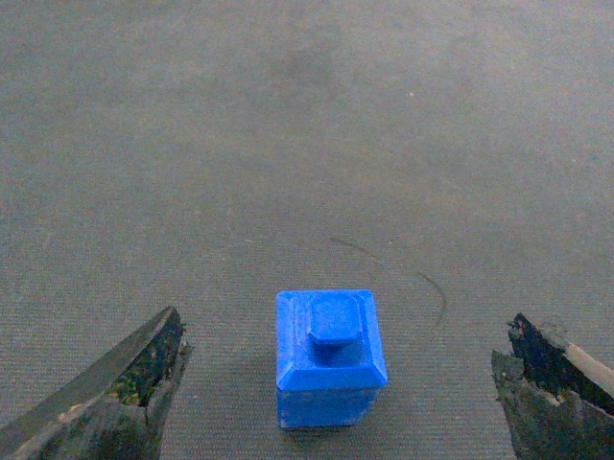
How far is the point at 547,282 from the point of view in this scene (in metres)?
0.29

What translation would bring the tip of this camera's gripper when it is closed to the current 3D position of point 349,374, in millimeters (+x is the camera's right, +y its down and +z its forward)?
(5, 31, 54)

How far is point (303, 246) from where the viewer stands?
0.29 m

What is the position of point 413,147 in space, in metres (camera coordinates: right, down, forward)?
(0.097, -0.093, 0.388)

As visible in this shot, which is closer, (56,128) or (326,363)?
(326,363)

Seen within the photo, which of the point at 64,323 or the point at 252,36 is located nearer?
the point at 64,323

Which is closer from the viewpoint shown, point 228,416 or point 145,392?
point 145,392

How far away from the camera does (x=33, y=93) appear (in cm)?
39.9

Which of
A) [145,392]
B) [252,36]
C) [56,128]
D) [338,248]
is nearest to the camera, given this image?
[145,392]

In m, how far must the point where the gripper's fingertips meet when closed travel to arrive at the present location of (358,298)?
0.07

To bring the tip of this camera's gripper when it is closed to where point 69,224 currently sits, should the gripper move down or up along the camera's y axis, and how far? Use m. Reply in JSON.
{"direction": "up", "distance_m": 0.034}

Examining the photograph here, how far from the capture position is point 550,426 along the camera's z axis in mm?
85

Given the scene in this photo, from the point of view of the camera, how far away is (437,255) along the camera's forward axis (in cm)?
29.5

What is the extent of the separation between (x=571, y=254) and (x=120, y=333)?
33.2 centimetres

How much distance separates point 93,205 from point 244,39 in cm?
34.4

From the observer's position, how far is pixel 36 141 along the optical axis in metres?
0.35

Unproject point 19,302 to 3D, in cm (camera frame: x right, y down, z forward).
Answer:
(-18.6, 3.9, 24.2)

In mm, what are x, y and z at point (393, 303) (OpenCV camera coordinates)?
(52, 43, 263)

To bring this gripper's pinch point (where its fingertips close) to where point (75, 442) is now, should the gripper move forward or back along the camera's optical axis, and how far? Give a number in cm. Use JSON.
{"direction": "back", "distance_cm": 3.5}

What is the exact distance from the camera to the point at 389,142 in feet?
1.28

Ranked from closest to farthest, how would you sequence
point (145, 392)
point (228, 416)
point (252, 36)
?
point (145, 392), point (228, 416), point (252, 36)

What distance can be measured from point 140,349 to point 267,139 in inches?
12.55

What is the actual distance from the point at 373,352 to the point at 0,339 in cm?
21.9

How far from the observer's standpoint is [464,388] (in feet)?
0.75

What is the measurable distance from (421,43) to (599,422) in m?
0.61

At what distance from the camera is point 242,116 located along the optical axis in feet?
1.32

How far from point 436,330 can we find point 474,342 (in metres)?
0.02
